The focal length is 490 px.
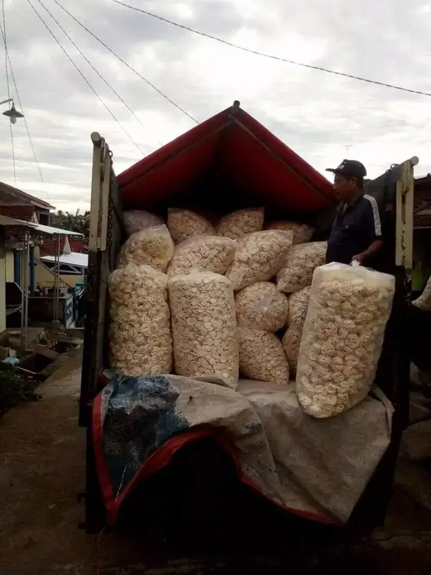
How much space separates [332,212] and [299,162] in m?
0.41

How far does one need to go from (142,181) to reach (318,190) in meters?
1.02

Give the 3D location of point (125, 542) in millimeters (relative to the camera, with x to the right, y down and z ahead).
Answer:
(-456, 1296, 2496)

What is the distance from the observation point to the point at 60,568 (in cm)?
232

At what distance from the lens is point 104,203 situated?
2229mm

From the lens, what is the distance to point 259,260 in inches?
102

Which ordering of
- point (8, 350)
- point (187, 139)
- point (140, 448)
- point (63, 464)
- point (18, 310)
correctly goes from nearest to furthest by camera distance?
point (140, 448)
point (187, 139)
point (63, 464)
point (8, 350)
point (18, 310)

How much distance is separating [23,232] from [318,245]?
711 cm

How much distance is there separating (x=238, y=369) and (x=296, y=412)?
1.64 ft

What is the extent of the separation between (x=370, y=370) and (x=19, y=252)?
40.8 ft

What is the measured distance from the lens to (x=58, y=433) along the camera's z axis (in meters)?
4.30

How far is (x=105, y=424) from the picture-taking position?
1.94 metres

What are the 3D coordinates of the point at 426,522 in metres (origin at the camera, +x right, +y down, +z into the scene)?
(1.21, 1.35, 2.82)

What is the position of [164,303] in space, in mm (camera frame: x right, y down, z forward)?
(-247, 78, 2363)

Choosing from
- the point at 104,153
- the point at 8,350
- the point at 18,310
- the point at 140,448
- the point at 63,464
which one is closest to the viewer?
the point at 140,448

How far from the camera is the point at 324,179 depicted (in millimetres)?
2801

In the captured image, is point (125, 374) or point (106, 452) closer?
point (106, 452)

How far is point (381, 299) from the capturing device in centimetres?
196

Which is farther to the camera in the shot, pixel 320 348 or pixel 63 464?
pixel 63 464

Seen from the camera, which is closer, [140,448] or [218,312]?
[140,448]

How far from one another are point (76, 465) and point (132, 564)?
4.60 ft

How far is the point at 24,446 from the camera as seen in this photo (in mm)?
3959

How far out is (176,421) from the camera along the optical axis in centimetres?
182
